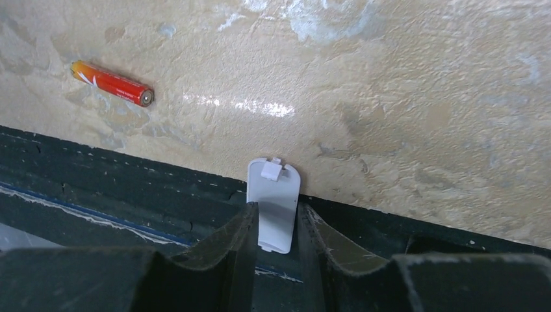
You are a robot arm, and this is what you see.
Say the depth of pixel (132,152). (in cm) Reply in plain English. In camera coordinates, pixel (132,152) has a depth of 16.8cm.
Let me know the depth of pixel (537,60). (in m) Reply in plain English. Relative to the camera, pixel (537,60) sits at a depth of 0.091m.
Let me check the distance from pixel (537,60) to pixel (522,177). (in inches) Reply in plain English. The 3D distance between pixel (537,60) and pixel (522,177) comes to 1.7in.
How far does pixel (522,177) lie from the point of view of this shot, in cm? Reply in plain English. Seen from the camera, pixel (522,177) lies at a depth of 10.7cm.
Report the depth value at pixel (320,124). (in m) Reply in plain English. The depth of pixel (320,124) is 0.124m.
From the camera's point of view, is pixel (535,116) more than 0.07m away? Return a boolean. True
